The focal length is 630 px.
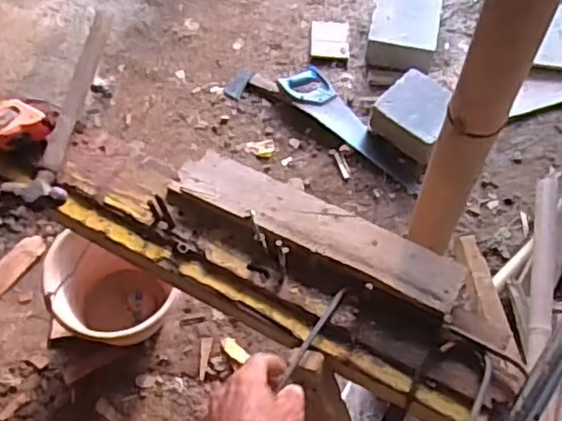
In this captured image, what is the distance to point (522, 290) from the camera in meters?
1.489

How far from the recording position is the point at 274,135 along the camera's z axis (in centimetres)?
190.0

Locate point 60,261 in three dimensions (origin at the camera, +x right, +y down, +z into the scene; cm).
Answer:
(-46.8, 10.9, 137.5)

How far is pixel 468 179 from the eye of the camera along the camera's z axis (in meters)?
0.695

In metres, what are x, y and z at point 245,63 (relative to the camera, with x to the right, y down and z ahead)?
(-0.112, -0.475, 2.072)

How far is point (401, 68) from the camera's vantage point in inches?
79.47

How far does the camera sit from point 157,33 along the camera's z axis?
6.916ft

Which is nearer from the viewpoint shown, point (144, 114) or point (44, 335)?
point (44, 335)

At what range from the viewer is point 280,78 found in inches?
78.43

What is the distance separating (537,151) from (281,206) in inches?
54.51

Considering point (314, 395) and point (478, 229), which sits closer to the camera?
point (314, 395)

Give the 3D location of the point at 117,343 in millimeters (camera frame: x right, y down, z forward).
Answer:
(-383, 313, 1499)

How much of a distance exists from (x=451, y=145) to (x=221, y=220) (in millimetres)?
265

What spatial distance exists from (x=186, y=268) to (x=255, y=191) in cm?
11.3

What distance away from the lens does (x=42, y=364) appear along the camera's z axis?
149.3 cm

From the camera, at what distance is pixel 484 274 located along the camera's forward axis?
145.5 cm

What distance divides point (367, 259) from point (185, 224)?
0.207 metres

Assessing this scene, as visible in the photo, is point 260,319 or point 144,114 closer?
point 260,319

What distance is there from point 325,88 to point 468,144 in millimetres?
1315

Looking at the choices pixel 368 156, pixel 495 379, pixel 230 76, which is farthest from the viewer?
pixel 230 76

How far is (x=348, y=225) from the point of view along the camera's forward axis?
67.7cm

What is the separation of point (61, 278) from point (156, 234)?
74.8 cm

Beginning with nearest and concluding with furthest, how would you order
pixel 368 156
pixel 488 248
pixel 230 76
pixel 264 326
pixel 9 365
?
pixel 264 326, pixel 9 365, pixel 488 248, pixel 368 156, pixel 230 76
